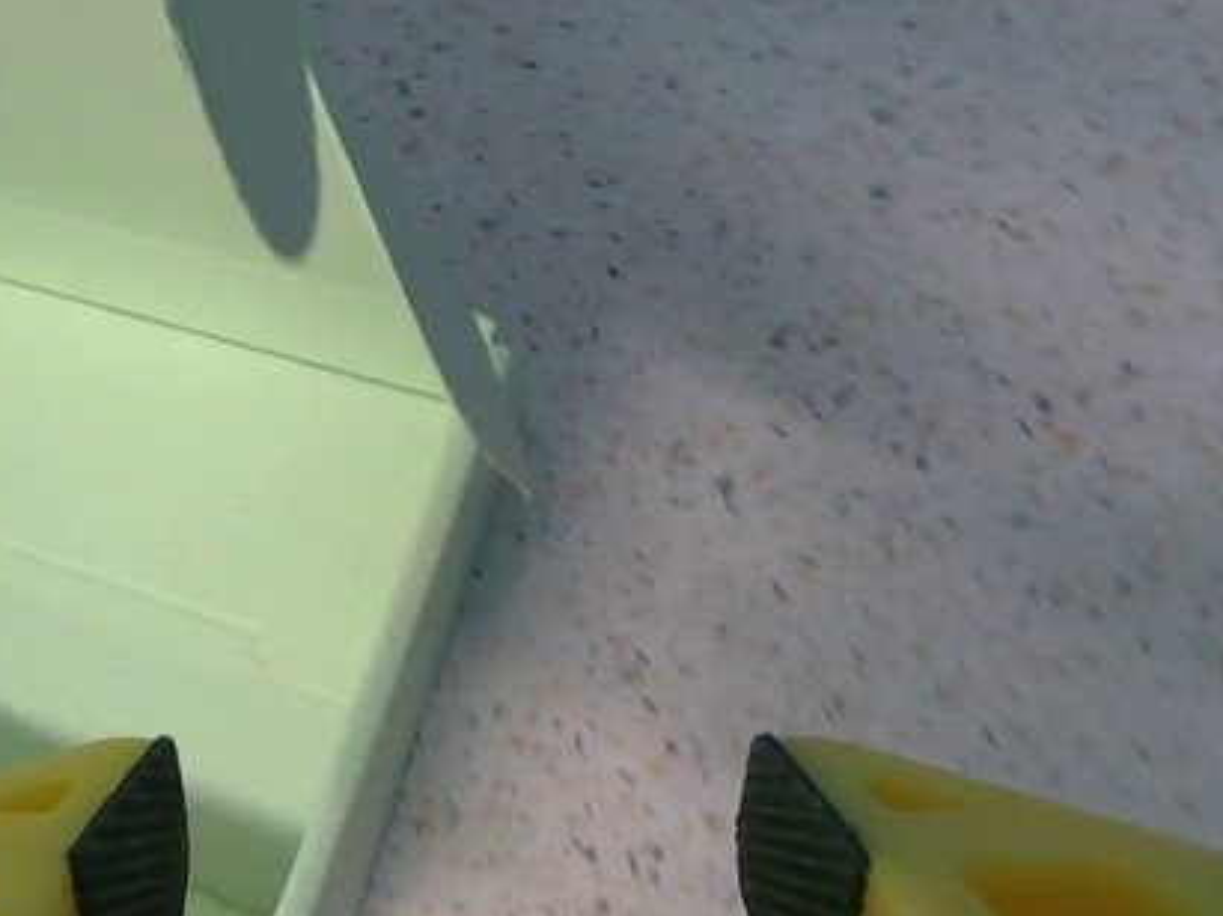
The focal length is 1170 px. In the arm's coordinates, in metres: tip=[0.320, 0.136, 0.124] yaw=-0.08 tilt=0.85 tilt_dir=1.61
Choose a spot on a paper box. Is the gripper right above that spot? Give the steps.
Paper box: at (61, 417)
Spot straight below the gripper: (559, 816)
Error right in the image: about -0.100 m
Error up in the image: about 0.078 m
Image right, in the arm's axes = (cos(yaw), sin(yaw)) = (cos(-0.08), sin(-0.08)) = (0.997, -0.080)
Image up, in the arm's axes = (-sin(yaw), cos(yaw)) = (0.080, 0.997)
Move = error right * image right + error up * image up = -0.100 * (0.997, -0.080) + 0.078 * (0.080, 0.997) = (-0.093, 0.086) m
New position = tip + move = (0.320, 0.136) + (-0.093, 0.086) = (0.227, 0.222) m
Length of the move = sqrt((-0.093)^2 + 0.086^2) = 0.127 m
Lined up (within 0.02 m)? 0.127 >= 0.02, so no
